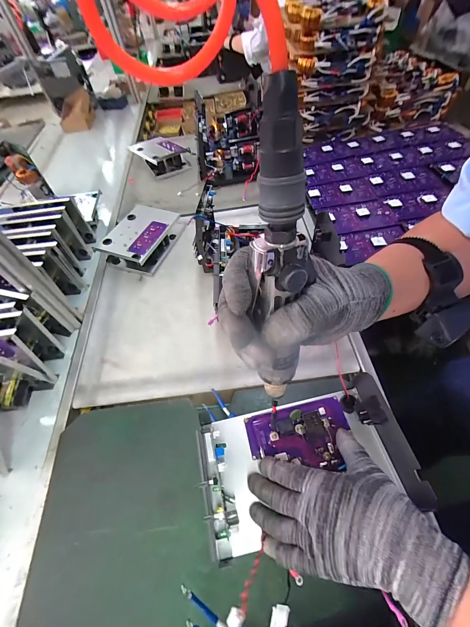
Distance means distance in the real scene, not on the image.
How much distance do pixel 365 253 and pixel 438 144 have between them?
0.607 meters

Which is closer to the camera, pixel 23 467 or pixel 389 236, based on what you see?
pixel 23 467

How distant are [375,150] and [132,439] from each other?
1.152m

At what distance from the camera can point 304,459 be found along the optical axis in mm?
351

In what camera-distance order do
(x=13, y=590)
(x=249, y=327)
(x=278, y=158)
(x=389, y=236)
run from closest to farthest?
(x=278, y=158) < (x=249, y=327) < (x=13, y=590) < (x=389, y=236)

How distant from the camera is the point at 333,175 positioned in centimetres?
91.3

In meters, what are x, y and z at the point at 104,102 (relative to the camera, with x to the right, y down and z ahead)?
(-0.667, -1.073, 1.406)

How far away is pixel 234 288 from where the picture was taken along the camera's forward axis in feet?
0.634

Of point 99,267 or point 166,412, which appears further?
point 99,267

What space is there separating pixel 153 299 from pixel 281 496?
56.8cm

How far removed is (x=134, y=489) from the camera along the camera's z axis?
1.569 ft

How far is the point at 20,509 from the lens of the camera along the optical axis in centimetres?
47.4

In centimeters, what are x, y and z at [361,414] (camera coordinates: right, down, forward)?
(15.6, 12.4, 34.0)

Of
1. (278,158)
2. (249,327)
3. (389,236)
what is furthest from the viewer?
(389,236)

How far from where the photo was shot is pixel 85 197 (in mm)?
882

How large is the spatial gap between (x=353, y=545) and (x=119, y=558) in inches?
14.65

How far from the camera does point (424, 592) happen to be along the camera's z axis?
0.211 metres

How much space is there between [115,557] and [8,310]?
47.7cm

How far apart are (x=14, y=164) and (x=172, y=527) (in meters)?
1.086

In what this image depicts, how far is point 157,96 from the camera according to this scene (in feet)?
4.921

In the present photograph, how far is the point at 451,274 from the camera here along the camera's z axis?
27.3 centimetres

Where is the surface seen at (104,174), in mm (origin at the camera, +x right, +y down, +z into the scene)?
(-795, -846, 1686)

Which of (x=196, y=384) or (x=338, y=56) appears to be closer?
(x=196, y=384)
